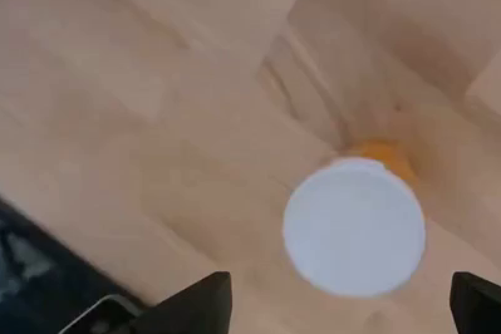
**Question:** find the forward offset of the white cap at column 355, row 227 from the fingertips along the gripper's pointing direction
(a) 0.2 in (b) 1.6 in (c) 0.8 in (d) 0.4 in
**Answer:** c

